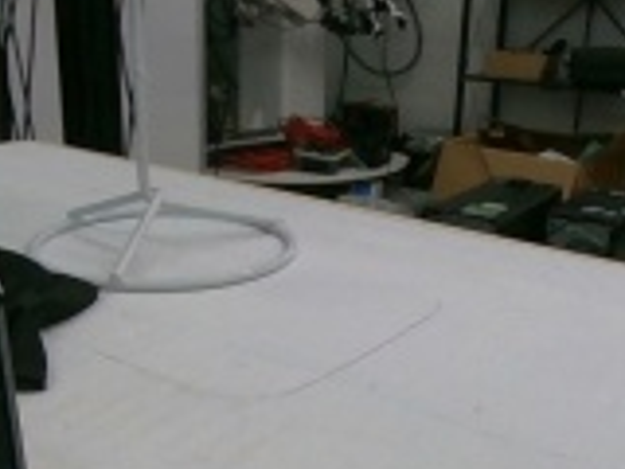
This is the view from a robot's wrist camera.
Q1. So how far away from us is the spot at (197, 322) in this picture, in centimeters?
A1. 35.2

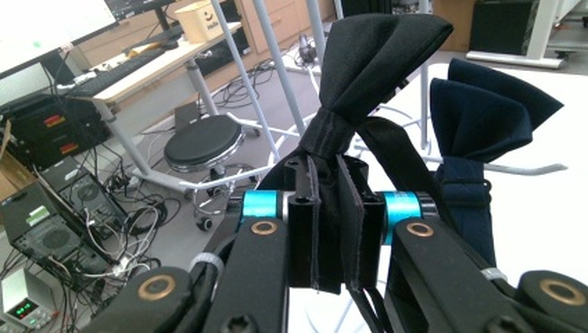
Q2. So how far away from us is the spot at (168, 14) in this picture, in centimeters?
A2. 167.1

